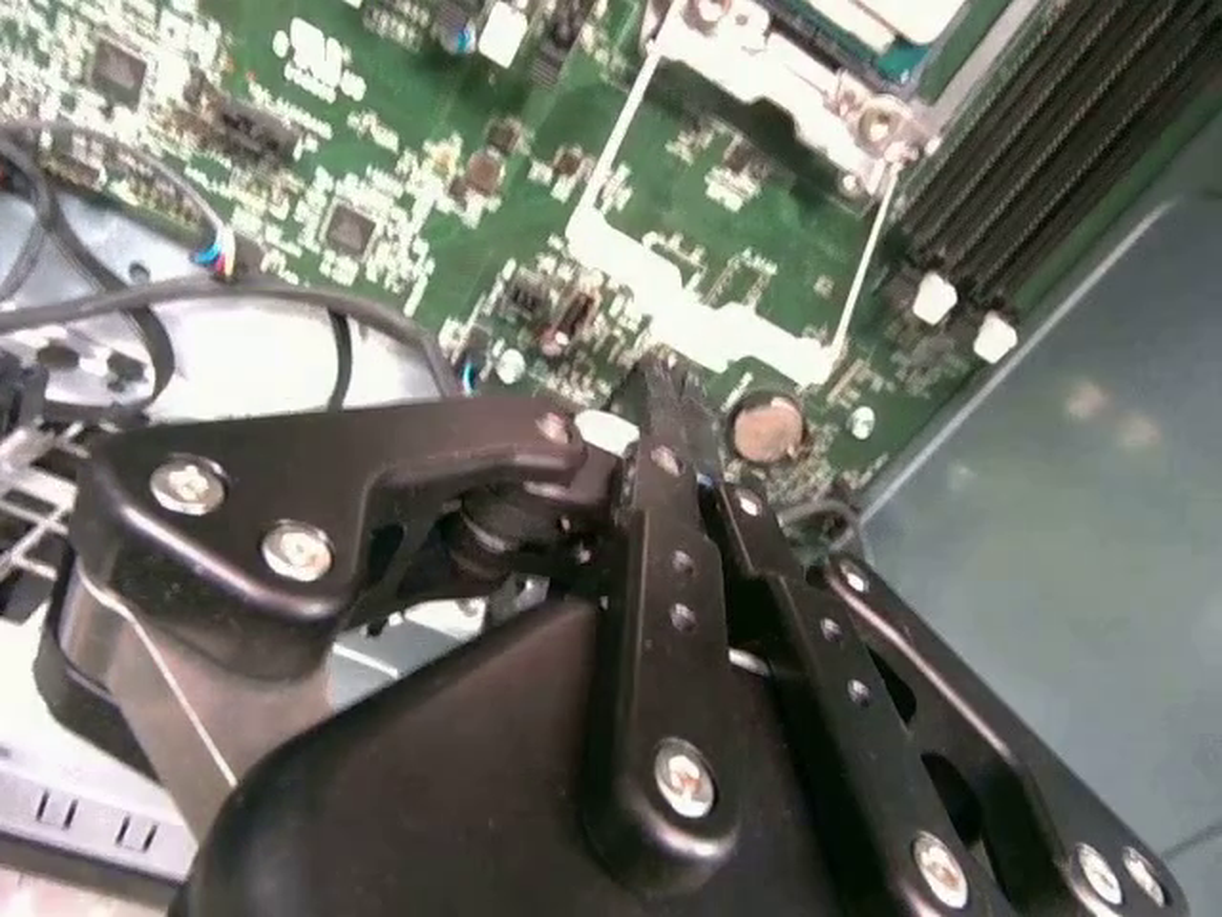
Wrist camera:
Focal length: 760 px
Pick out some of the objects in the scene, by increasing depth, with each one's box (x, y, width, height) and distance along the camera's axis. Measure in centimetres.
1. black memory slot: [903, 0, 218, 237], 16.5 cm
2. black memory slot: [941, 6, 250, 269], 17.2 cm
3. black cable: [0, 118, 227, 115], 17.9 cm
4. green motherboard: [0, 0, 987, 502], 18.2 cm
5. black cable: [48, 201, 128, 223], 19.1 cm
6. black memory slot: [985, 40, 237, 256], 19.1 cm
7. black cable: [0, 277, 460, 120], 19.2 cm
8. black cable: [327, 309, 26, 102], 20.6 cm
9. black cable: [777, 497, 94, 65], 21.5 cm

